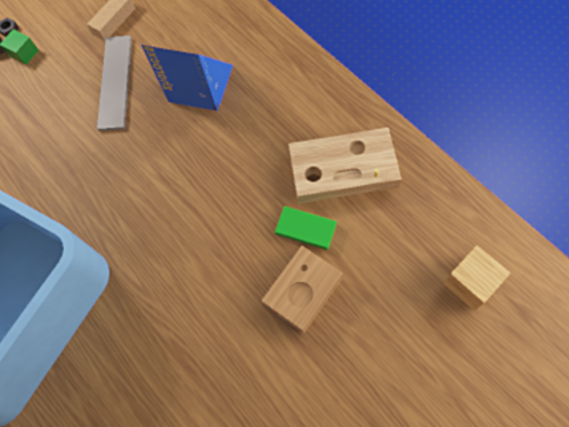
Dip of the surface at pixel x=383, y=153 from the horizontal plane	0 deg
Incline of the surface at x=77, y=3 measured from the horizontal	0 deg
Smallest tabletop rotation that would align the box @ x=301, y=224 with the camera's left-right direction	19 deg
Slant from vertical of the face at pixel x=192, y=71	0 deg
